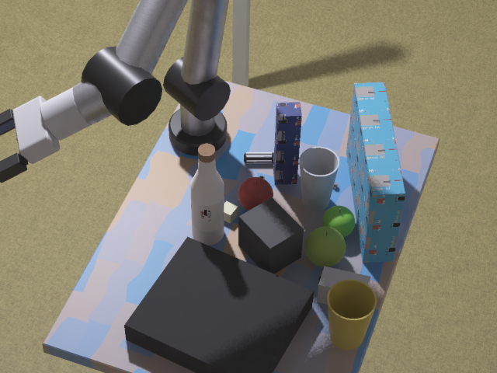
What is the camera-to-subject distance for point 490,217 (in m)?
3.401

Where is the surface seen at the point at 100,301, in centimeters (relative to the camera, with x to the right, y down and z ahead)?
(-26.4, 20.6, 208.2)

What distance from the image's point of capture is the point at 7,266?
3258 millimetres

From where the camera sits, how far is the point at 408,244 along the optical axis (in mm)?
3332

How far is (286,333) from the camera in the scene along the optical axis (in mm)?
1988

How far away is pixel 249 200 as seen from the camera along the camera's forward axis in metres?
2.180

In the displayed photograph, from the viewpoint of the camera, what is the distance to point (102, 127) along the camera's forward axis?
360.8 centimetres

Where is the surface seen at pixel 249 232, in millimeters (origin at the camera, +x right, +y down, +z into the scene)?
(2, 83, 2097)

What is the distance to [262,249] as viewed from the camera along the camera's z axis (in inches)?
82.07

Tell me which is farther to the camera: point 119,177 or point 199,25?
point 119,177

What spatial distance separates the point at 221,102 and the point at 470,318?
1248 mm

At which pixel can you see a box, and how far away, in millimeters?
[374, 172], 2032 millimeters

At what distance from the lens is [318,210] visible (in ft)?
7.297

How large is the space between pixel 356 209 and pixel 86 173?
1463mm

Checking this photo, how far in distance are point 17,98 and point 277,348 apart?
6.448 ft

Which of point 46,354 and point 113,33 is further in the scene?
point 113,33

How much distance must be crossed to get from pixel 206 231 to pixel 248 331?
0.764 feet
